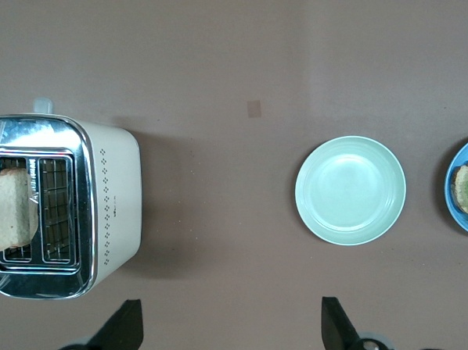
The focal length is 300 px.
### After flipping this image so left swaps with right, is the pale green plate at pixel (x=350, y=183) on the right or left?
1. left
2. right
1. left

### Right or left: which direction should I push the toaster at pixel (x=82, y=166) to widen its gap from the photo's centre line?
1. right
2. left
2. left

